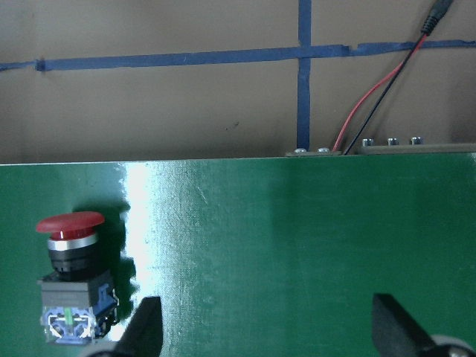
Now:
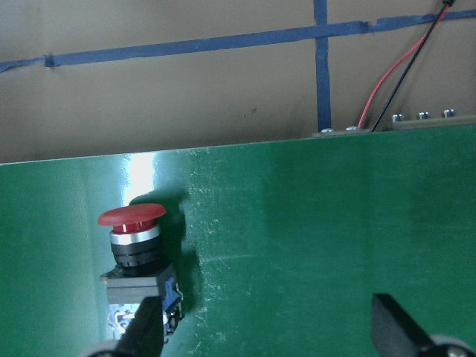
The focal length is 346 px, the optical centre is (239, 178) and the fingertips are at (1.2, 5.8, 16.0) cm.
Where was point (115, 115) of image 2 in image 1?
[101, 122]
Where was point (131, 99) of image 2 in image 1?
[118, 107]
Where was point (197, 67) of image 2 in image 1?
[184, 79]
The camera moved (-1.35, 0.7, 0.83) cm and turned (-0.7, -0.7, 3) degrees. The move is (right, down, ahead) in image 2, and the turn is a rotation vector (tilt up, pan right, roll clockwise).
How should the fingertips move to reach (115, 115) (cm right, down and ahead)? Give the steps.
Match in image 1: (101, 122)
Lens distortion: small
Without the rotation = (101, 122) rotated by (0.7, 0.7, -3) degrees = (103, 125)
Disparity in x = 103 - 115 = -12 px
Pixels from centre = 103 - 239 = -136 px
Depth = (focal length · move right - pixels from centre · move ahead) / disparity = (346 · (-1.35) - (-136) · 0.83) / (-12) = (-467.1 - (-112.88)) / (-12) = -354.22 / (-12) = 29.5 cm
Right of the camera = (x - centre x) · depth / focal length = (115 - 239) · 29.5 / 346 = -10.6 cm
Down from the camera = (y - centre y) · depth / focal length = (115 - 178) · 29.5 / 346 = -5.4 cm
Offset = (right, down, depth) - fingertips = (-10.6, -5.4, 29.5) - (1.2, 5.8, 16.0) = (-11.8, -11.2, 13.5) cm
Would the fingertips close on that exact spot? no
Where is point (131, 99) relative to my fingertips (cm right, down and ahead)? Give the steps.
Match in image 1: (118, 107)
Lens distortion: small
Without the rotation = (118, 107) rotated by (0.7, 0.7, -3) degrees = (119, 109)
Disparity in x = 119 - 131 = -12 px
Pixels from centre = 119 - 239 = -120 px
Depth = (focal length · move right - pixels from centre · move ahead) / disparity = (346 · (-1.35) - (-120) · 0.83) / (-12) = (-467.1 - (-99.6)) / (-12) = -367.5 / (-12) = 30.6 cm
Right of the camera = (x - centre x) · depth / focal length = (131 - 239) · 30.6 / 346 = -9.6 cm
Down from the camera = (y - centre y) · depth / focal length = (99 - 178) · 30.6 / 346 = -7.0 cm
Offset = (right, down, depth) - fingertips = (-9.6, -7.0, 30.6) - (1.2, 5.8, 16.0) = (-10.8, -12.8, 14.6) cm
Would the fingertips close on that exact spot? no
